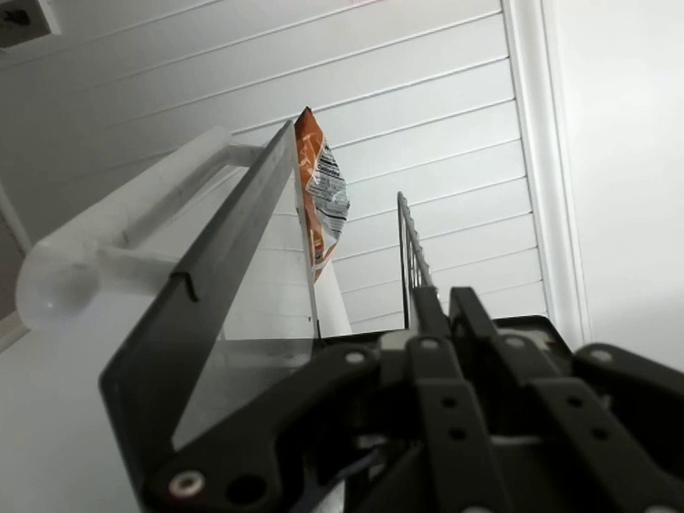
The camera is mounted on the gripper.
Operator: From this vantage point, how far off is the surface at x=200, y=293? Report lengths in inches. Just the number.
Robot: 5.3
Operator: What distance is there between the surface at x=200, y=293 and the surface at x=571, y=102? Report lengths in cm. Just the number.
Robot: 107.8
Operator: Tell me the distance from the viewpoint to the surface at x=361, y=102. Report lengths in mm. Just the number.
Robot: 1089
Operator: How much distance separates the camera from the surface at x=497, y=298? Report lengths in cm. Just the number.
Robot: 120.9
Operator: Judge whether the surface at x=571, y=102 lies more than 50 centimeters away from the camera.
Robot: yes
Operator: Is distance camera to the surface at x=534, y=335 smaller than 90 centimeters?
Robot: yes
